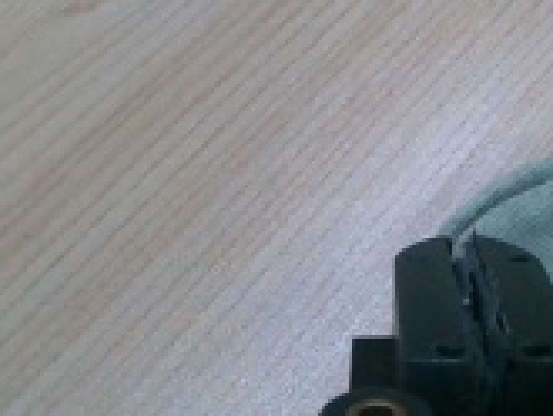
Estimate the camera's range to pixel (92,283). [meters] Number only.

0.126

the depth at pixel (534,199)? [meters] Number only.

0.106

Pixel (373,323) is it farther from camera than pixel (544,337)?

Yes.

